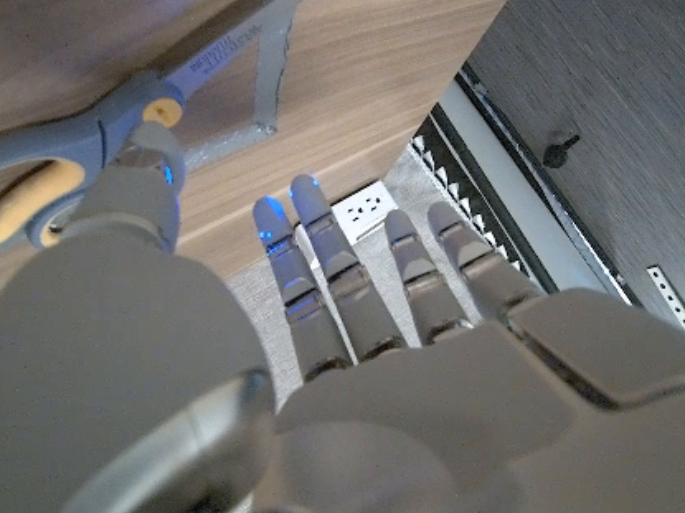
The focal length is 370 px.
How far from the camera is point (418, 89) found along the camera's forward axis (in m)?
0.329

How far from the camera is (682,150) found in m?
1.123

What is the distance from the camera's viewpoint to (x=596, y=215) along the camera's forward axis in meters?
1.413

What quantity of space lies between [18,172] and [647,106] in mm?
1520

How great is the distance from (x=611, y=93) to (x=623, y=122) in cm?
9.8

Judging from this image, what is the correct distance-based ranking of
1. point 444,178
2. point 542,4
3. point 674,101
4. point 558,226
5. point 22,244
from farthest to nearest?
point 558,226 → point 542,4 → point 674,101 → point 444,178 → point 22,244

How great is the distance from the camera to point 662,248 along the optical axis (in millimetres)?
1283

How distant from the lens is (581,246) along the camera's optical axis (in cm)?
148.6

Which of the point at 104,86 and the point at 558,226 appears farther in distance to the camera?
the point at 558,226

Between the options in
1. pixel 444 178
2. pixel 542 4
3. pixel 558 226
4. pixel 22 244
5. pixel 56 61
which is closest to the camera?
pixel 56 61

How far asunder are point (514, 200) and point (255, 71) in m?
1.495

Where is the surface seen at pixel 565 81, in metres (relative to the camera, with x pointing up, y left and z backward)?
(0.564, -0.782, -1.295)

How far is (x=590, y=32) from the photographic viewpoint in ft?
3.857

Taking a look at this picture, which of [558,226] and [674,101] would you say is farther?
[558,226]

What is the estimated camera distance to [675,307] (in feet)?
4.376

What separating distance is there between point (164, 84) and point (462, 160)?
0.511m

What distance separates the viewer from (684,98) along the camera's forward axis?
42.09 inches

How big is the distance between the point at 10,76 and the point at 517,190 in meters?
1.616

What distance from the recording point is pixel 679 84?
1.066 m

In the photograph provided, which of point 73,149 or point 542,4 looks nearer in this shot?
point 73,149

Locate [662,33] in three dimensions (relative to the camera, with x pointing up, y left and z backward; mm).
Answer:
(579, -907, -1046)

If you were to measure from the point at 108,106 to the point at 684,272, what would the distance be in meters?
1.684

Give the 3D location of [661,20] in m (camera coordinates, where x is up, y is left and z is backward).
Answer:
(0.609, -0.895, -1.038)
